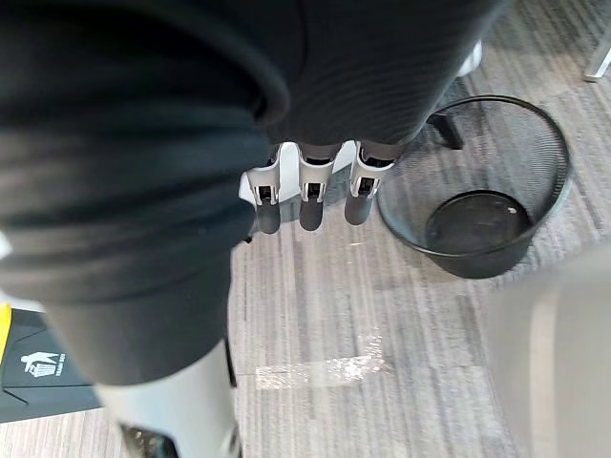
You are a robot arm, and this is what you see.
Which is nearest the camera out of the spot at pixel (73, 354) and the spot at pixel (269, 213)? spot at pixel (73, 354)
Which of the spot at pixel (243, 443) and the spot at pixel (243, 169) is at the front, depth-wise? spot at pixel (243, 169)
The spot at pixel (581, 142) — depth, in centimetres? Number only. 49.9
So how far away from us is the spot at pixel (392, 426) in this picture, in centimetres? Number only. 55.6
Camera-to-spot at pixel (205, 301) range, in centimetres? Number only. 6.3
